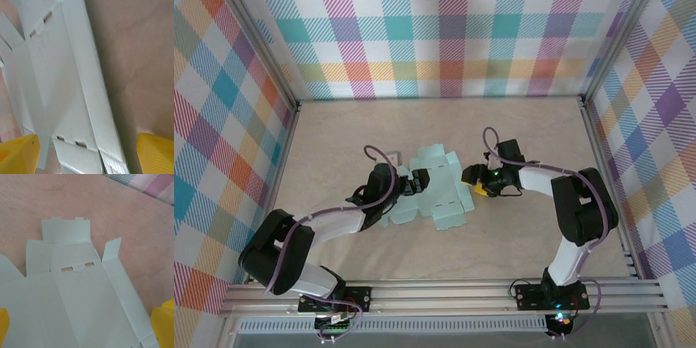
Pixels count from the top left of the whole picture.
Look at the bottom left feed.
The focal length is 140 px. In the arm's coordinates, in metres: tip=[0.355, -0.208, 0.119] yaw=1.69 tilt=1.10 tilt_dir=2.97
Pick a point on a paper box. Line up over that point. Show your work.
Paper box: at (80, 293)
Where the gripper would land: (38, 332)
Offset right in the picture ≈ 0.055 m
Offset up in the picture ≈ 0.055 m
Picture right, in the arm's axes = (cos(yaw), sin(yaw)) = (cos(1.69), sin(1.69)) = (-0.119, 0.993)
Picture up, in the arm's axes = (-sin(yaw), cos(yaw)) = (-0.993, -0.119)
Move = offset right · picture right + offset up · picture up = 0.055 · (-0.119, 0.993) + 0.055 · (-0.993, -0.119) = (-0.061, 0.048) m
Target = tip + move = (0.355, -0.208) + (-0.061, 0.048) = (0.294, -0.160) m
Distance to move = √((-0.061)² + 0.048²) = 0.078 m
Already lined up (within 0.02 m)? 0.078 ≥ 0.02, so no
